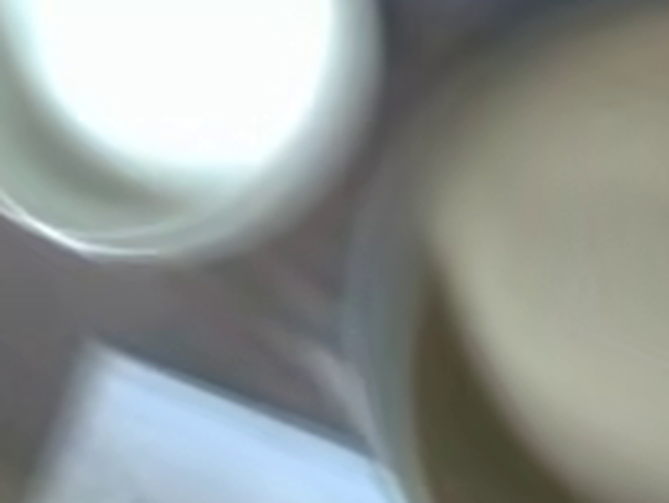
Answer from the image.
- nearer of point (585, 471) and point (344, 184): point (585, 471)
- measured depth of point (595, 413) (centimetres): 26.3
- point (474, 125) or point (249, 416) farther away: point (249, 416)
- point (664, 380) z distance from camera (centimetres): 26.7
- depth reading for point (295, 357) (centimetres): 34.6
- estimated 3D distance, point (664, 380) to point (249, 416) (centimetres): 13.1
